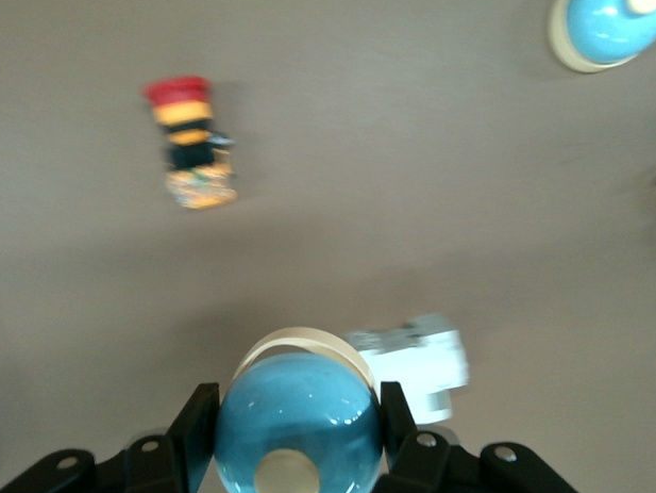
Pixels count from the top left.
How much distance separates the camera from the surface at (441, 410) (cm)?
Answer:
28.6 cm or so.
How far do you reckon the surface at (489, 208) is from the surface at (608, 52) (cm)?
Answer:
11.8 cm or so.
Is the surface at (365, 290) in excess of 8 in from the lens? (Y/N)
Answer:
Y
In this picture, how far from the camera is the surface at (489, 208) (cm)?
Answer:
About 29.7 cm from the camera.
